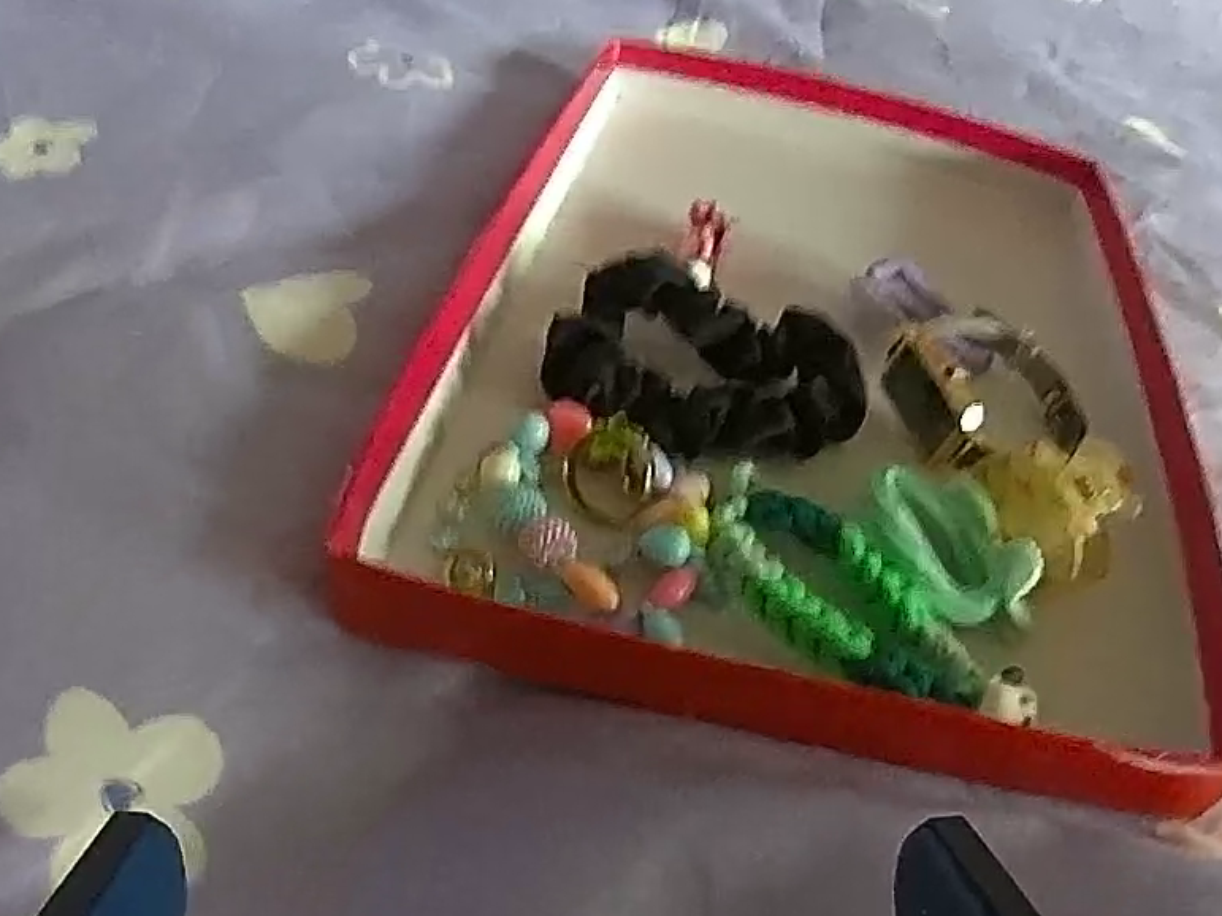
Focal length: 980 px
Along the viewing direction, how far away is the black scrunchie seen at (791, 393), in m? The camera is 0.247 m from the black scrunchie seen at (791, 393).
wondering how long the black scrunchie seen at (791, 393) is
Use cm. Probably 8.5 cm.
